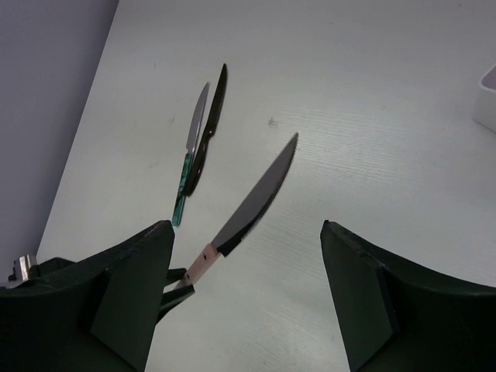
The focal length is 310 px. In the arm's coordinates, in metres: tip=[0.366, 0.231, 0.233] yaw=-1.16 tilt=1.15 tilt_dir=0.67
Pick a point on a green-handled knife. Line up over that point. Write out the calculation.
Green-handled knife: at (195, 125)
Spot straight below the gripper: (349, 242)
Gap right in the picture: about -0.222 m
Gap up in the picture: about 0.189 m
Picture right, in the arm's axes = (cos(yaw), sin(yaw)) = (cos(-1.16), sin(-1.16)) = (0.399, -0.917)
Picture up, in the arm's axes = (-sin(yaw), cos(yaw)) = (0.917, 0.399)
Move = gap right * picture right + gap up * picture up = -0.222 * (0.399, -0.917) + 0.189 * (0.917, 0.399) = (0.085, 0.279) m
Goal = tip + move = (0.366, 0.231) + (0.085, 0.279) = (0.451, 0.510) m
Distance to move = sqrt(0.085^2 + 0.279^2) = 0.292 m
Lined up to begin with (within 0.02 m)? 0.292 >= 0.02, so no
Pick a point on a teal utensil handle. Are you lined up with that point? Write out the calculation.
Teal utensil handle: at (188, 159)
Spot straight below the gripper: (349, 242)
Gap right in the picture: about -0.232 m
Gap up in the picture: about 0.135 m
Picture right, in the arm's axes = (cos(yaw), sin(yaw)) = (cos(-1.16), sin(-1.16)) = (0.399, -0.917)
Picture up, in the arm's axes = (-sin(yaw), cos(yaw)) = (0.917, 0.399)
Move = gap right * picture right + gap up * picture up = -0.232 * (0.399, -0.917) + 0.135 * (0.917, 0.399) = (0.031, 0.267) m
Goal = tip + move = (0.366, 0.231) + (0.031, 0.267) = (0.397, 0.498) m
Distance to move = sqrt(0.031^2 + 0.267^2) = 0.269 m
Lined up (within 0.02 m)? 0.269 >= 0.02, so no
